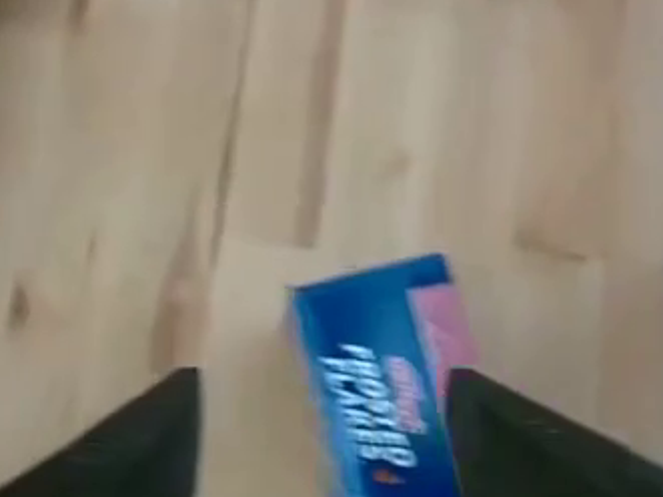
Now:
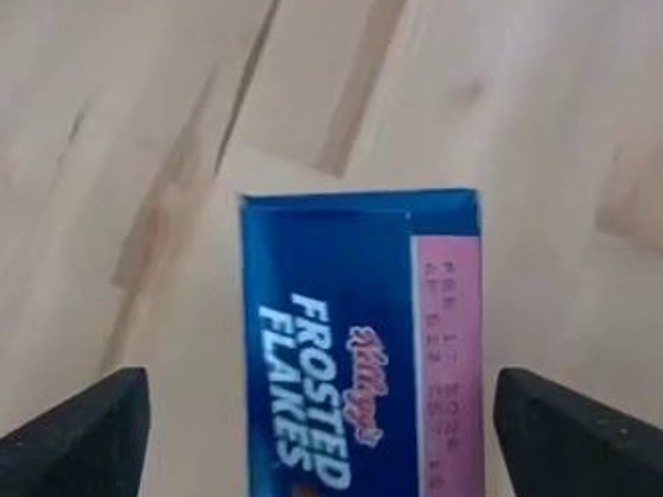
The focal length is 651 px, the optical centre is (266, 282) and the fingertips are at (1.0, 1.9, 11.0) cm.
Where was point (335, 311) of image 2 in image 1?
[375, 351]
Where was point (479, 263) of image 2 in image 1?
[458, 300]
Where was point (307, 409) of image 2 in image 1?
[373, 419]
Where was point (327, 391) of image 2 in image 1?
[385, 404]
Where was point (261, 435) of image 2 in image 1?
[344, 443]
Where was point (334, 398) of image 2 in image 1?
[391, 407]
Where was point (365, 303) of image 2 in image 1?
[390, 341]
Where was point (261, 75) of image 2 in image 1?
[236, 179]
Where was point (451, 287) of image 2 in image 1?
[444, 319]
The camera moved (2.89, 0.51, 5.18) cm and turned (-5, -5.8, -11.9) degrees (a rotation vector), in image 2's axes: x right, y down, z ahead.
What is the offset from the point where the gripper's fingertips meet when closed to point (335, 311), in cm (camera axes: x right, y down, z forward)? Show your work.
Match in image 1: (375, 351)
Lens distortion: small
Without the rotation = (375, 351) rotated by (5, 5.8, 11.9) degrees = (432, 323)
Parallax in x = 432 − 335 = 97 px
Pixels from centre = 432 − 266 = 166 px
Depth = (focal length × move right − pixels from centre × move ahead) / parallax = (651 × 2.89 − 166 × 5.18) / 97 = (1881.39 − 859.88) / 97 = 1021.51 / 97 = 10.5 cm
Right of the camera = (x − centre x) × depth / focal length = (335 − 266) × 10.5 / 651 = 1.1 cm
Down from the camera = (y − centre y) × depth / focal length = (311 − 282) × 10.5 / 651 = 0.5 cm
From the fingertips = (right, down, depth) − fingertips = (1.1, 0.5, 10.5) − (1.0, 1.9, 11.0) = (0.1, -1.4, -0.5) cm
Between the fingers? maybe
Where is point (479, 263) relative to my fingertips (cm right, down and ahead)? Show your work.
Match in image 1: (458, 300)
Lens distortion: small
Without the rotation = (458, 300) rotated by (5, 5.8, 11.9) degrees = (529, 291)
Parallax in x = 529 − 479 = 50 px
Pixels from centre = 529 − 266 = 263 px
Depth = (focal length × move right − pixels from centre × move ahead) / parallax = (651 × 2.89 − 263 × 5.18) / 50 = (1881.39 − 1362.34) / 50 = 519.05 / 50 = 10.4 cm
Right of the camera = (x − centre x) × depth / focal length = (479 − 266) × 10.4 / 651 = 3.4 cm
Down from the camera = (y − centre y) × depth / focal length = (263 − 282) × 10.4 / 651 = -0.3 cm
From the fingertips = (right, down, depth) − fingertips = (3.4, -0.3, 10.4) − (1.0, 1.9, 11.0) = (2.4, -2.2, -0.6) cm
Between the fingers? no
